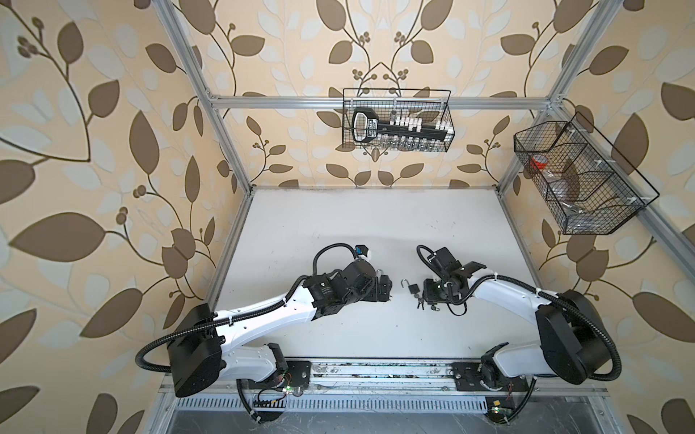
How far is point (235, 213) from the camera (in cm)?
119.7
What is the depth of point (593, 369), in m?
0.425
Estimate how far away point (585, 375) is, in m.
0.417
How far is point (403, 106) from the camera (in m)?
0.934
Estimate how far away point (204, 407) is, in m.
0.711
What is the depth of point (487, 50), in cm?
82.0
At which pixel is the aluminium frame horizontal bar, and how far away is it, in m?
(217, 102), 0.929 m
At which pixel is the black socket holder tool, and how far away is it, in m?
(411, 132), 0.836 m
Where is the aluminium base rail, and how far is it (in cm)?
(335, 386), 73.9 cm
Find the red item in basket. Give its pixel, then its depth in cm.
(537, 160), 88.8 cm
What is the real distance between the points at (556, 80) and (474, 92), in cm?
26.3
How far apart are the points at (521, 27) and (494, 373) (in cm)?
95.6
